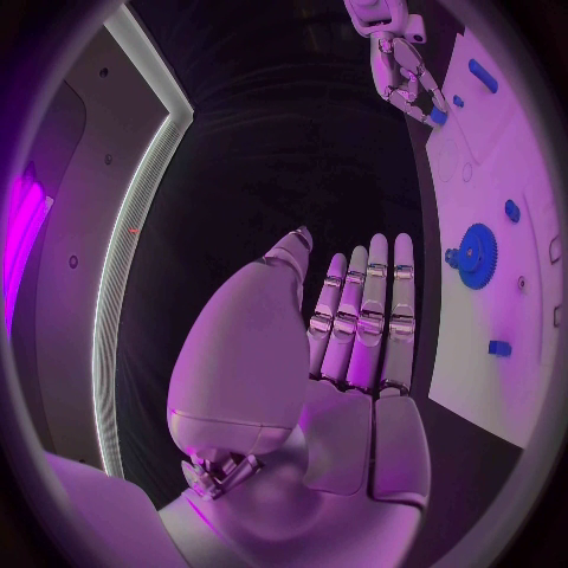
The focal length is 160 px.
Q1. depth from camera for point (199, 265)
I need it in cm. Just the number.
A1. 74.0

Q2. Could you estimate how far point (252, 219) is from the camera? I need it in cm. Just the number.
A2. 72.3

Q3. What is the true 3D distance from point (339, 221) to point (252, 219)? I need it in cm. Just the number.
A3. 39.3

Q4. Depth check: is point (221, 258) in front of point (199, 188) from the camera's point of view? Answer yes or no.
A4. Yes

Q5. What's the distance to point (339, 221) from the camera position? I need it in cm. Just the number.
A5. 64.1

Q6. What's the camera's distance to point (201, 221)? I need it in cm. Just the number.
A6. 78.5

Q7. how far apart point (199, 265) and point (201, 221)
I need it in cm. Just the number.
A7. 20.7

